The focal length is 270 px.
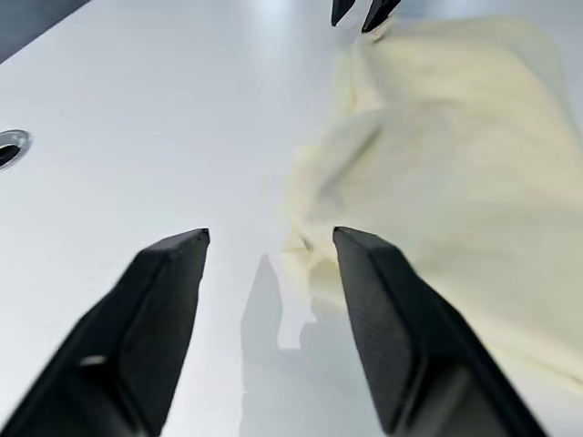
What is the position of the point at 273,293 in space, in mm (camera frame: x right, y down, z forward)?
(-11, 38, 168)

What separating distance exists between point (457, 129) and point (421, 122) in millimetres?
29

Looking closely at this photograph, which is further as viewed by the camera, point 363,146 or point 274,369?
point 363,146

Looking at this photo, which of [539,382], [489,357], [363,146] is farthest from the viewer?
[363,146]

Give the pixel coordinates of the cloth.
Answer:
[436, 165]

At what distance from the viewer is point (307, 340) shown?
0.152m

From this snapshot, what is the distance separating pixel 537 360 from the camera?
13.6 centimetres

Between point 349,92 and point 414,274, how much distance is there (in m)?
0.273

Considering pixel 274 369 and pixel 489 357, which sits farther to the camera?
pixel 274 369

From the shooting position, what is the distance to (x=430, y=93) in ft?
0.858

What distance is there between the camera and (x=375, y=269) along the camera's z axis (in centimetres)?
6.7

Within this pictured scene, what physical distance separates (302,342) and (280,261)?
0.052 metres

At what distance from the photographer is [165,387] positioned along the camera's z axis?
0.066 metres

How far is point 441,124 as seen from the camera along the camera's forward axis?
0.769 ft

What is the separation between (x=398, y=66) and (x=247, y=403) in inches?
12.98

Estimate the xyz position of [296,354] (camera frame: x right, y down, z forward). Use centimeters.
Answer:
(0.3, 6.6, 14.8)

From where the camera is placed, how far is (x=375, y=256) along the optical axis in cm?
7.0

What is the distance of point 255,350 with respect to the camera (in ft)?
0.494
